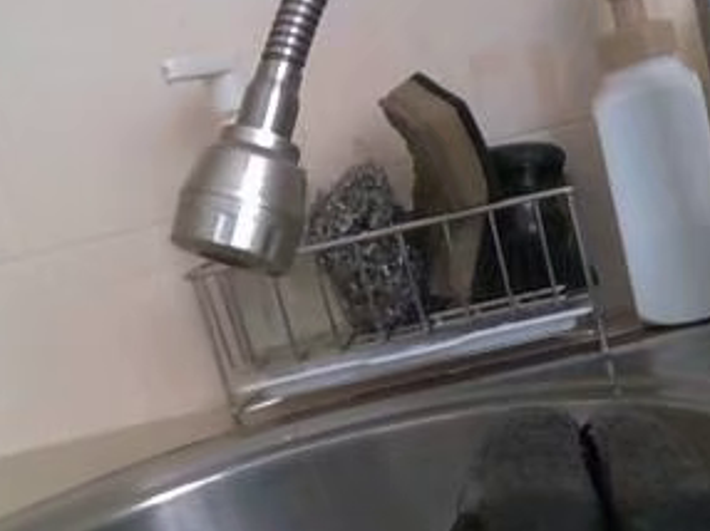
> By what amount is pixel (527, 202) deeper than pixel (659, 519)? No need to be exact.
approximately 433 mm
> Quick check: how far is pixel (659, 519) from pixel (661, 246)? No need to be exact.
approximately 449 mm
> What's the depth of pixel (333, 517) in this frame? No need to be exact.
approximately 494 mm
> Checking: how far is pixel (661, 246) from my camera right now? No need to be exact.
approximately 496 mm
